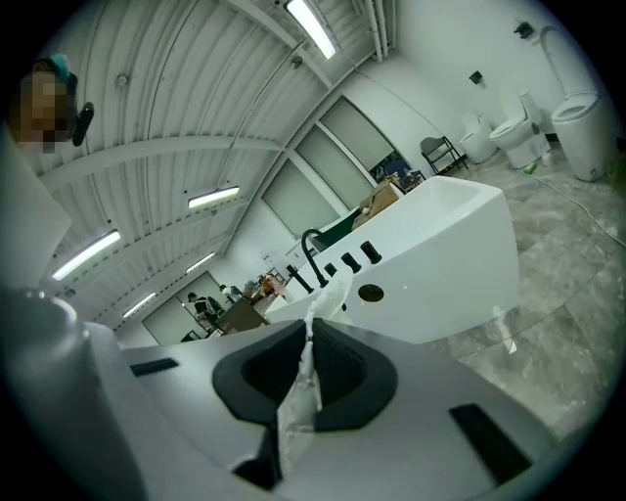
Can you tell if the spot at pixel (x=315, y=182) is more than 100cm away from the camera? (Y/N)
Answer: Y
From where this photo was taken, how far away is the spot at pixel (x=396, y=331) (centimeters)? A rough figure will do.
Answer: 65cm.
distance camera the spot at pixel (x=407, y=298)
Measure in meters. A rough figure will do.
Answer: Close to 0.54m.
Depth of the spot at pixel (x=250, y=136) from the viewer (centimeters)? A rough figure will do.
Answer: Roughly 231cm from the viewpoint.
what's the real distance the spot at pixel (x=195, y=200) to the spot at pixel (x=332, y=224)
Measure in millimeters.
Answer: My estimate is 2800mm.
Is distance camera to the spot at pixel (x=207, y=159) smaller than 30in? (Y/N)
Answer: N
